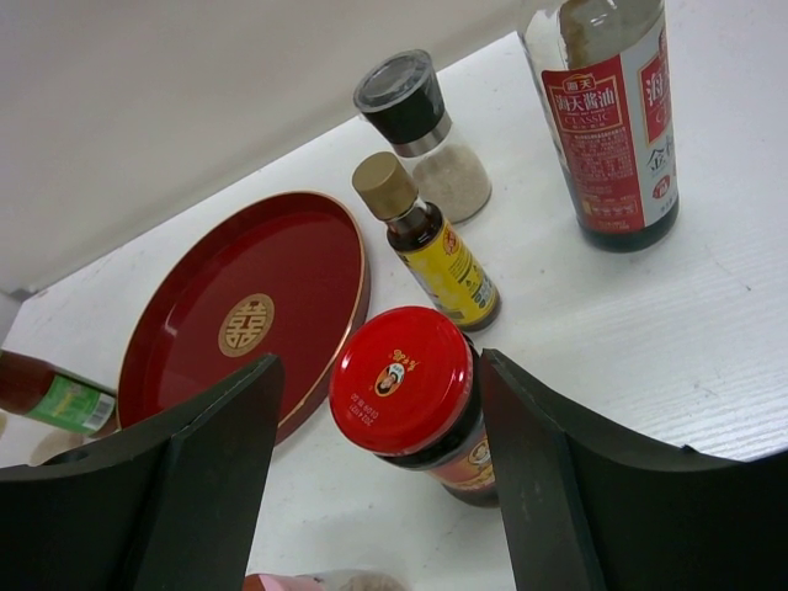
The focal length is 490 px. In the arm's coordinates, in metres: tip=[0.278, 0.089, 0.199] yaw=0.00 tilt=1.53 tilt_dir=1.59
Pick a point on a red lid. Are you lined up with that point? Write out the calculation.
Red lid: at (403, 374)
Spot straight below the gripper: (449, 421)
Error right in the image ≈ -0.017 m
Error up in the image ≈ 0.022 m
Image right, in the arm's axes = (cos(yaw), sin(yaw)) = (cos(0.00), sin(0.00)) = (1.000, 0.000)
Image up, in the arm's axes = (-sin(yaw), cos(yaw)) = (0.000, 1.000)
Move = error right × image right + error up × image up = -0.017 × (1.000, 0.000) + 0.022 × (0.000, 1.000) = (-0.017, 0.022) m
New position = tip + move = (0.278, 0.089) + (-0.017, 0.022) = (0.261, 0.111) m
Distance to move = √((-0.017)² + 0.022²) = 0.028 m
Lined up (within 0.02 m)? 0.028 ≥ 0.02, so no
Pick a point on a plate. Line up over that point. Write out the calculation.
Plate: at (275, 282)
Spot straight below the gripper: (449, 421)
Error right in the image ≈ -0.226 m
Error up in the image ≈ 0.241 m
Image right, in the arm's axes = (cos(yaw), sin(yaw)) = (cos(0.00), sin(0.00)) = (1.000, 0.000)
Image up, in the arm's axes = (-sin(yaw), cos(yaw)) = (0.000, 1.000)
Move = error right × image right + error up × image up = -0.226 × (1.000, 0.000) + 0.241 × (0.000, 1.000) = (-0.226, 0.241) m
New position = tip + move = (0.278, 0.089) + (-0.226, 0.241) = (0.052, 0.330) m
Distance to move = √((-0.226)² + 0.241²) = 0.330 m
Lined up already (within 0.02 m)? 0.330 ≥ 0.02, so no
